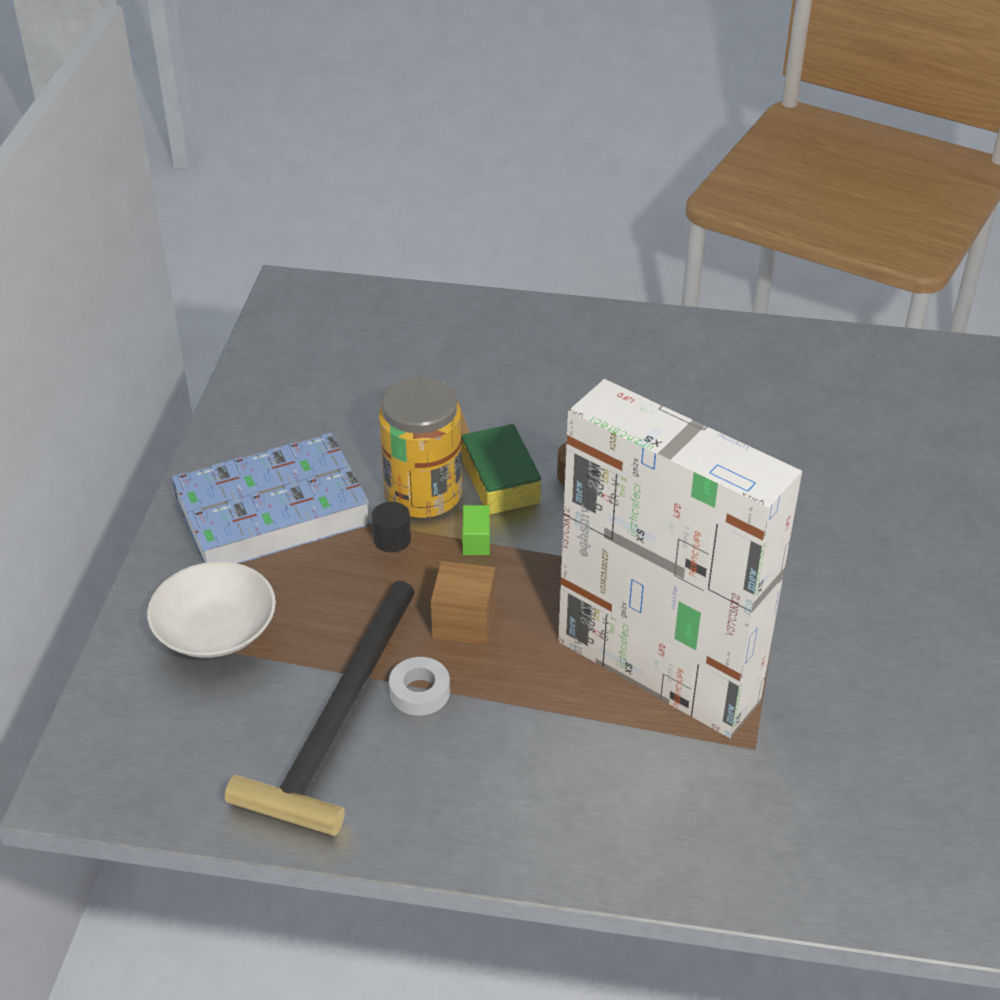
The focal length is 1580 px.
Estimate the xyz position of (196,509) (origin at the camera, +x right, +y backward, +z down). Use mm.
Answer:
(-333, -1733, 10)

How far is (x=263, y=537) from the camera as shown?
1.71 m

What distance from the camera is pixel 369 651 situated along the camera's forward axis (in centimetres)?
159.7

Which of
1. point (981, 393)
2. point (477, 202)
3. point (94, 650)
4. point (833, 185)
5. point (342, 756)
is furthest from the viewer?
point (477, 202)

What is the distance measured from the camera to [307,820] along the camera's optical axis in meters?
1.45

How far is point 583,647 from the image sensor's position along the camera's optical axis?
1616 mm

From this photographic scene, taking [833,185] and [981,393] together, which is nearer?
[981,393]

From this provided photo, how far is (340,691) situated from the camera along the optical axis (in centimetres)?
155.8

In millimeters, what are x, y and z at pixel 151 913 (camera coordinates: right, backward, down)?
(-471, -2133, 558)

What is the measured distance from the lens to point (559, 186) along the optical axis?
11.319 feet

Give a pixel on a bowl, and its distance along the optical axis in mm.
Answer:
(211, 609), 1666 mm

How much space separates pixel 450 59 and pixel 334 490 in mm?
2364

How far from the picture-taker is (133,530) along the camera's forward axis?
2.16 metres

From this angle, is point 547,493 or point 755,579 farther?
point 547,493

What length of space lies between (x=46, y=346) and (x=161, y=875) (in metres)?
0.79

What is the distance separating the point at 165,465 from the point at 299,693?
0.77 meters

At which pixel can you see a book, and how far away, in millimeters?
[271,501], 1743 millimeters

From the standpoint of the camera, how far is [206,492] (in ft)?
5.75

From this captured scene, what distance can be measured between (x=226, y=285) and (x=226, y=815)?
6.139 ft
